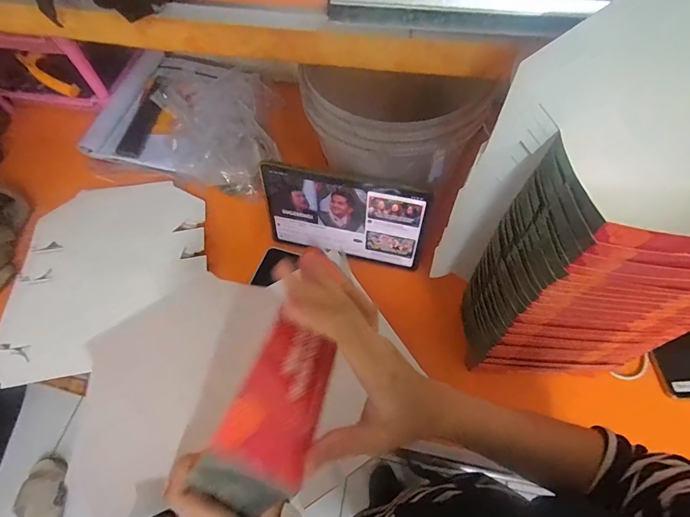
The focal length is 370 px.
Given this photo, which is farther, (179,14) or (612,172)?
(179,14)

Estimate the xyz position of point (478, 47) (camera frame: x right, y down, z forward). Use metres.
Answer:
(0.130, -0.205, 0.364)

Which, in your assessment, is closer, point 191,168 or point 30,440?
point 191,168

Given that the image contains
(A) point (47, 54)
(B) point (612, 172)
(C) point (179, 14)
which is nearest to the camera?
(B) point (612, 172)

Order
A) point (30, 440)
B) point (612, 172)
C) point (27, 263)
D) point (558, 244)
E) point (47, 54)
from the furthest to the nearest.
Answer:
point (30, 440) > point (47, 54) > point (27, 263) > point (612, 172) > point (558, 244)

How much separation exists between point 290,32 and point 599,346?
484mm

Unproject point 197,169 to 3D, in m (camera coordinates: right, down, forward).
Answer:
(-0.264, -0.160, 0.669)

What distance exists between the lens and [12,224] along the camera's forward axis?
25.96 inches

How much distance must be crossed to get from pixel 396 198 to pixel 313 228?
0.498 feet

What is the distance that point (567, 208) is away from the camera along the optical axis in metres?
0.299

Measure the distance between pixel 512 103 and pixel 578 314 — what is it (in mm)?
211

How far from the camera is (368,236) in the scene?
0.594m

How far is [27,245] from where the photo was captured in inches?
25.42

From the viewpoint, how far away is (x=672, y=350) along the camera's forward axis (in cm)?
55.0

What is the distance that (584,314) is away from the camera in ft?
1.198

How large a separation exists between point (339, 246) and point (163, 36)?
36.0cm

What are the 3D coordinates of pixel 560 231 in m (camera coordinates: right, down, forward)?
(0.178, -0.023, 0.309)

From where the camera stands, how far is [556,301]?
0.348 m

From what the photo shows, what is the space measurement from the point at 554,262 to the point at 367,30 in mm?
284

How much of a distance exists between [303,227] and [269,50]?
0.269m

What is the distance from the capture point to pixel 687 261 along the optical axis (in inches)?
10.94

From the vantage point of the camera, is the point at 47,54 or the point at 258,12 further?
the point at 47,54

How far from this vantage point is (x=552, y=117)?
31.8 centimetres
